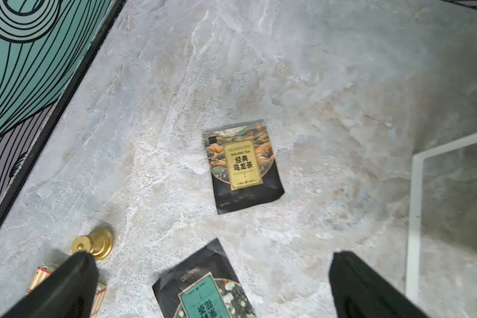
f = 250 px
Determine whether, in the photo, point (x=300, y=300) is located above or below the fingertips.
Point (x=300, y=300) appears below the fingertips in the photo.
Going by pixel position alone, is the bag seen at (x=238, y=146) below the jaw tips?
No.
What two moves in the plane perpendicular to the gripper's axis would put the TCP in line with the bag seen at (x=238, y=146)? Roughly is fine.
Go 3 cm to the right and 7 cm down.
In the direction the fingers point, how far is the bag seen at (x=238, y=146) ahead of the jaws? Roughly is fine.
I'd say 19 cm.
